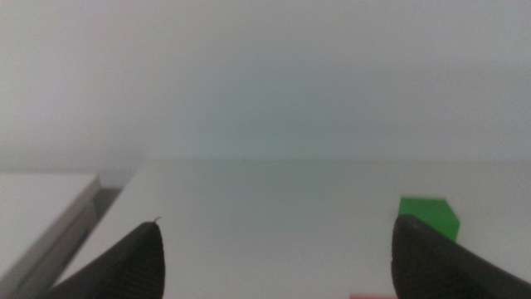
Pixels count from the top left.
The gripper's remaining advance to be level with the green cube is 11 inches.
The lateral move that lines the hand up with the green cube is 8 inches to the right.
